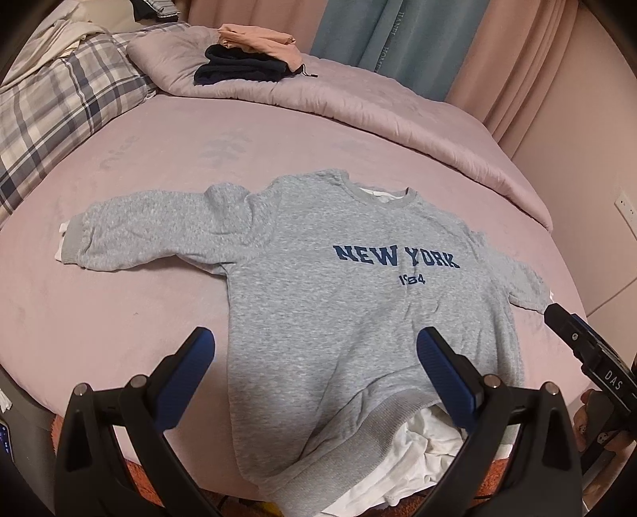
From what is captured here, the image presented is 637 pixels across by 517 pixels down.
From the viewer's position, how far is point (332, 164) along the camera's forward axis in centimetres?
44.0

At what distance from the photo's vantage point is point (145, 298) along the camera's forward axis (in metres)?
0.20

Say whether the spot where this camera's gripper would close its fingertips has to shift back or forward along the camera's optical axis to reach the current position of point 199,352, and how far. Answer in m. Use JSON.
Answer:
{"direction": "back", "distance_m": 0.042}

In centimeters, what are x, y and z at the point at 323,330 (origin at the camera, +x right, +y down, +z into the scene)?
(0.3, 6.8, 23.2)

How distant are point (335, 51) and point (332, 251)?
49.67 inches

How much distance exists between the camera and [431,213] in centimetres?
40.8

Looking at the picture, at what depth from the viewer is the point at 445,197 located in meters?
0.50

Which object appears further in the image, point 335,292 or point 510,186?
point 510,186

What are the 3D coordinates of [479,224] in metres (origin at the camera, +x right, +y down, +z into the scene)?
(0.370, -0.085, 0.478)

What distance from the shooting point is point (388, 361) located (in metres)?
0.23

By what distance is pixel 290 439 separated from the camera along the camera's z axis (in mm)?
159

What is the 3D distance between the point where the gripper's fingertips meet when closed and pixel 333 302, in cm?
12.6

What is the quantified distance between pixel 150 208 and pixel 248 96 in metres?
0.47

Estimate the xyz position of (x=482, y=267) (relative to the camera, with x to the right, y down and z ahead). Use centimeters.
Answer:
(28.7, 1.2, 36.5)

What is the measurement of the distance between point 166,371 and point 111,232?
0.900ft

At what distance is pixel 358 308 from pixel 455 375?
19.0cm

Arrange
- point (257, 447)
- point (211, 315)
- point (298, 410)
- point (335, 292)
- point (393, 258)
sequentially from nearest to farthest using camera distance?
point (257, 447) → point (298, 410) → point (211, 315) → point (335, 292) → point (393, 258)

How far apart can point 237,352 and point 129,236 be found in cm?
19.7

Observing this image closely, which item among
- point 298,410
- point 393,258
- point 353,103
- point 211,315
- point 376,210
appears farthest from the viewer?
point 353,103

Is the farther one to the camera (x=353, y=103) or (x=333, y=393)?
(x=353, y=103)

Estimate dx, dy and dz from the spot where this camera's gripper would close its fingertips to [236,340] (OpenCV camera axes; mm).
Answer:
(-74, 36, 68)

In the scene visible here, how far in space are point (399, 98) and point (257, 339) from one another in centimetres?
105.7

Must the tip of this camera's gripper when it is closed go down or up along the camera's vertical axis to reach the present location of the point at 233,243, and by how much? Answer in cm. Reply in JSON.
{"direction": "up", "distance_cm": 5.5}

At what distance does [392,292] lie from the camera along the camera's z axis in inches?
11.16

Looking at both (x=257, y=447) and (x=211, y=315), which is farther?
(x=211, y=315)

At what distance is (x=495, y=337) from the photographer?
28.4cm

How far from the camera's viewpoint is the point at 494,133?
1.15 m
